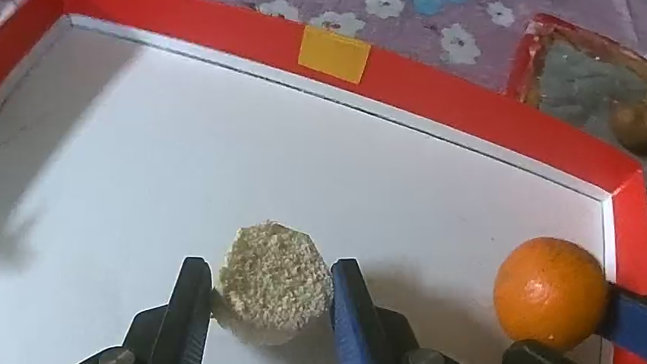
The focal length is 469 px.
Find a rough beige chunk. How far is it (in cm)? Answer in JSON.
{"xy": [274, 294], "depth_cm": 10.8}
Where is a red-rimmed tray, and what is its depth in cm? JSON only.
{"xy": [427, 100], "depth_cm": 16.7}
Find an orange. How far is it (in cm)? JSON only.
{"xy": [550, 292], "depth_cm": 10.1}
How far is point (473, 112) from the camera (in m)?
0.163
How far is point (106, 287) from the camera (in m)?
0.133
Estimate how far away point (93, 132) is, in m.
0.163
